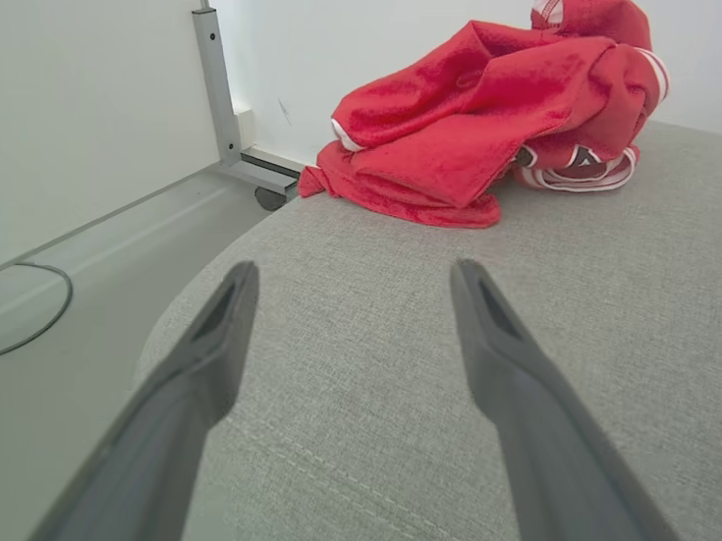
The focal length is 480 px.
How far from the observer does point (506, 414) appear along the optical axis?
0.087 m

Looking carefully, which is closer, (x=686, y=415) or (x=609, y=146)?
(x=686, y=415)

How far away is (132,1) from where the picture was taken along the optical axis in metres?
0.764

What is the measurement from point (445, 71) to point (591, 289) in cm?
18.1

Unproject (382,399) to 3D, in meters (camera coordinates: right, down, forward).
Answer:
(0.011, 0.065, 0.242)

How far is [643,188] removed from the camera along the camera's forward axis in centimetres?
36.1

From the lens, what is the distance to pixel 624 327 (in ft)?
0.850

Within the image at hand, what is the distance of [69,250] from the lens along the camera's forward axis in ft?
2.860

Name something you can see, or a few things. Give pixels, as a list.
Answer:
- garment (496, 114)

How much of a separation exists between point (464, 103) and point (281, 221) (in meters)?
0.163

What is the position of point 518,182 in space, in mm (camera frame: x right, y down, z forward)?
(119, -67, 367)

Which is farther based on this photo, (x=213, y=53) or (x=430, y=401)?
(x=213, y=53)

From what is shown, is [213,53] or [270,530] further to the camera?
[213,53]

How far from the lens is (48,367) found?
2.204 ft

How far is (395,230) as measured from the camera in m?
0.340

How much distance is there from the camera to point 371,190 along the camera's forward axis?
369mm

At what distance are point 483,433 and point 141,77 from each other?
0.852m

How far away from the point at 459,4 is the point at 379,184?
1.728ft
